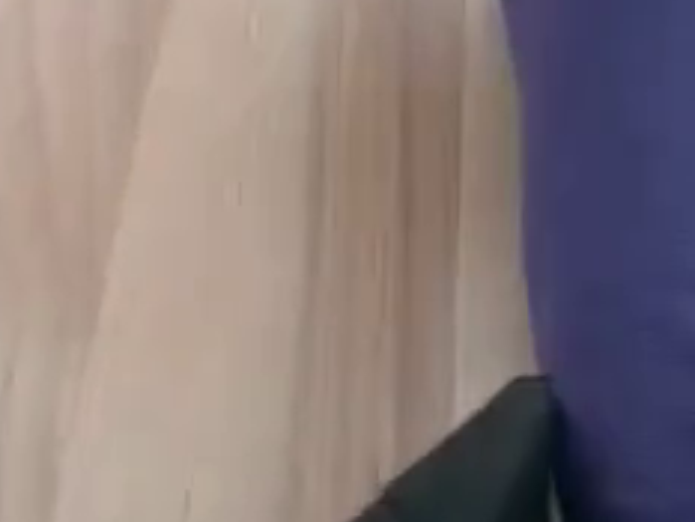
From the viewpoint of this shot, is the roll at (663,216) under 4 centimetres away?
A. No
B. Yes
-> A.
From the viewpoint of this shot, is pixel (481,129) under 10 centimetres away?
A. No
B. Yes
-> A.
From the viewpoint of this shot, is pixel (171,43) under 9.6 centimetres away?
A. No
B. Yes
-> A.
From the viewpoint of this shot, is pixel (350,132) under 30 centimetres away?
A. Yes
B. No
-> A.
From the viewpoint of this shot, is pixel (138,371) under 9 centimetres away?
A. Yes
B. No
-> B.
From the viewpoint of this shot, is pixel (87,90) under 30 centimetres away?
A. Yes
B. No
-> A.
